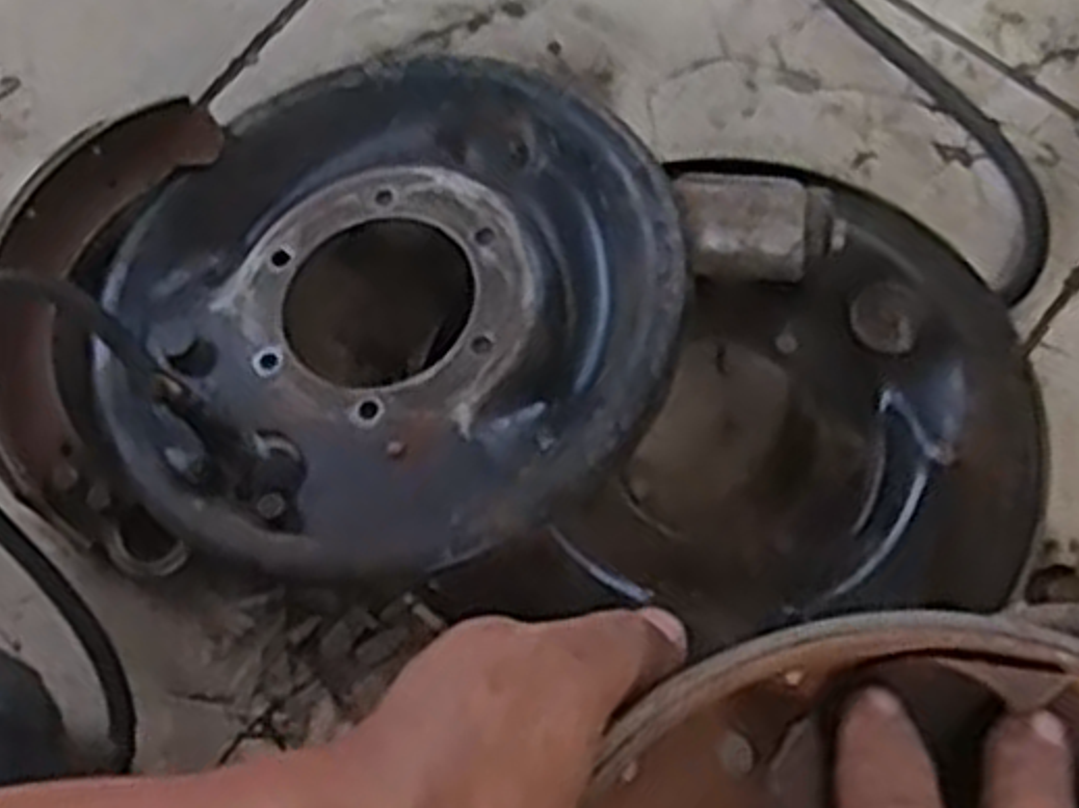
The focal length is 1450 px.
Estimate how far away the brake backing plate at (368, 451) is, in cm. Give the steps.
Edges: (101, 302), (687, 302)
True span ≈ 26.9 cm
Span in pixels = 687 - 101 = 586 px
Depth = focal length × true span / span in pixels = 1450 × 26.9 / 586 = 66.6 cm
